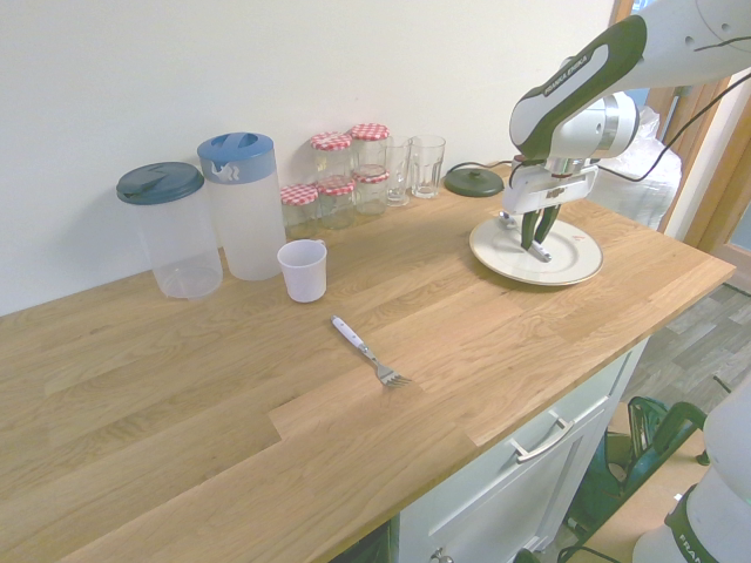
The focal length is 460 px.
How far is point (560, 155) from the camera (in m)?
0.67
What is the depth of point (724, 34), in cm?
42.0
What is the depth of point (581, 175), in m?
0.84
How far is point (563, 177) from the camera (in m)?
0.80
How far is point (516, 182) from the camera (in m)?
0.78
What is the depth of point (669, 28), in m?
0.45
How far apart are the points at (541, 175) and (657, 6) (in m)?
0.34
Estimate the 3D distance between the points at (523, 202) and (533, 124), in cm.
19.3
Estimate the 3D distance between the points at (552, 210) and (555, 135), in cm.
25.7
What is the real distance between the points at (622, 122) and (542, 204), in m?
0.21
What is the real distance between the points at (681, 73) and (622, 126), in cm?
17.2
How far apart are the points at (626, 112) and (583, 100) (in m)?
0.14
